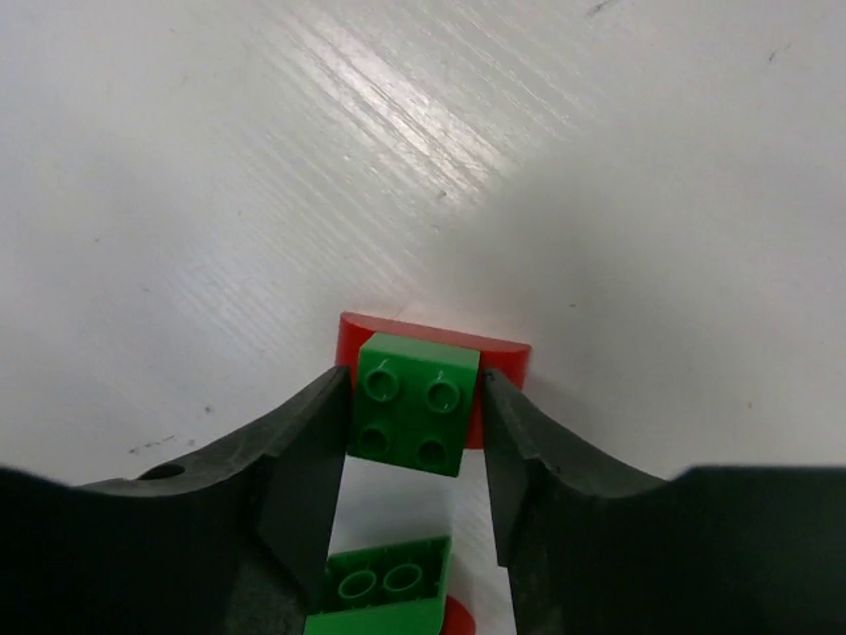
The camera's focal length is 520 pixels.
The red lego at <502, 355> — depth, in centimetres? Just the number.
15.4

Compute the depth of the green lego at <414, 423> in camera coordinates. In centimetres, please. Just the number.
13.5

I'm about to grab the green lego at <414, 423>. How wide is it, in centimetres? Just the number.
3.1

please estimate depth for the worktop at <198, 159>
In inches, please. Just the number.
6.7

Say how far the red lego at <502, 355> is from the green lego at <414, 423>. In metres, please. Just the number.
0.036

